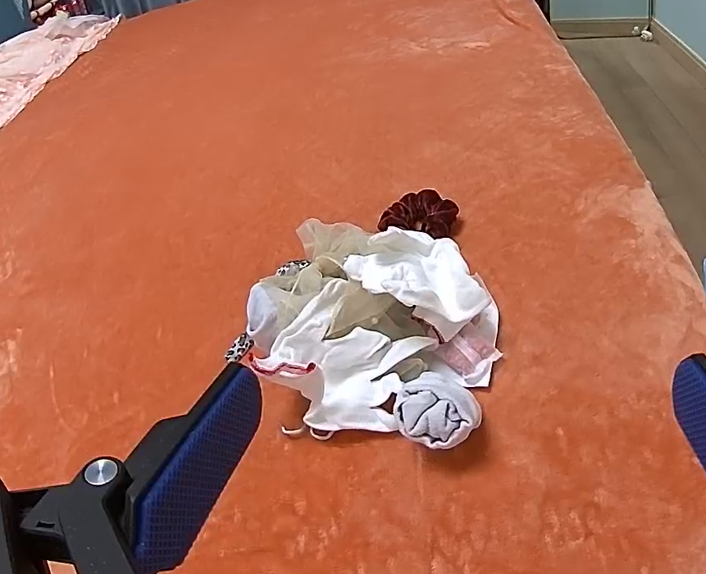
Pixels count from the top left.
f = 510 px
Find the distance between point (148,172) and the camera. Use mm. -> Depth: 734 mm.
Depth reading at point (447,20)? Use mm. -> Approximately 908 mm.
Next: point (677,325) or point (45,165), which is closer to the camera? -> Point (677,325) is the nearer one.
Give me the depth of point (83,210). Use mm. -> Close to 709 mm.
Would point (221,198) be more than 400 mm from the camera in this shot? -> Yes
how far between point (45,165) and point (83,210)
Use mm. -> Looks like 282 mm.
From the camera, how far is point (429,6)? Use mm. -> 981 mm or so.
